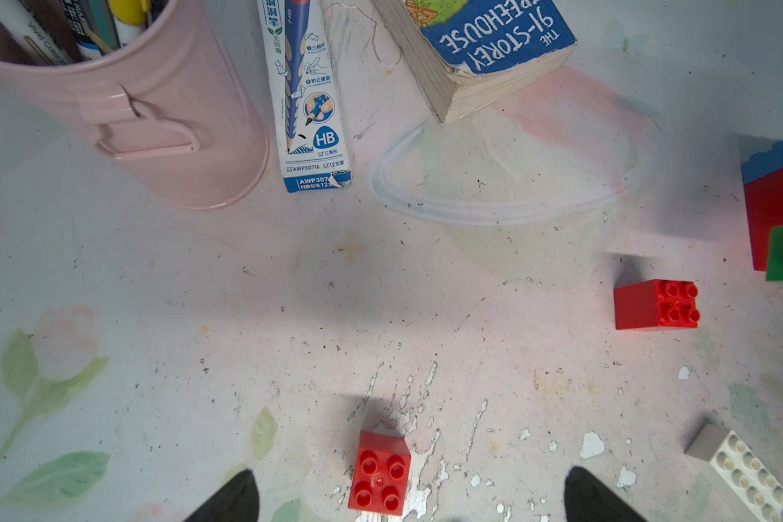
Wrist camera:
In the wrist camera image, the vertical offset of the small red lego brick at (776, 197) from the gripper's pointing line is 38 millimetres up.
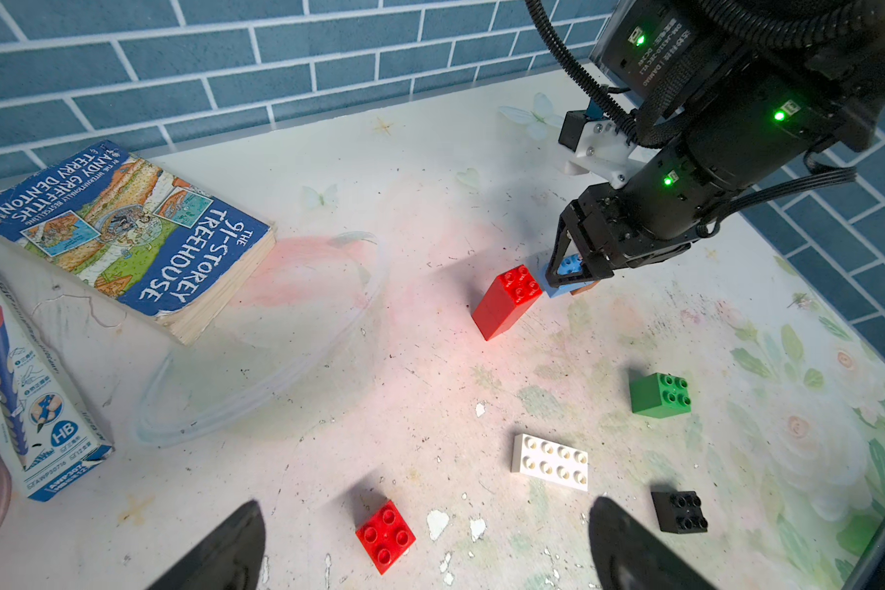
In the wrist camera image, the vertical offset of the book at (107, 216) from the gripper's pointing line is 28 millimetres up.
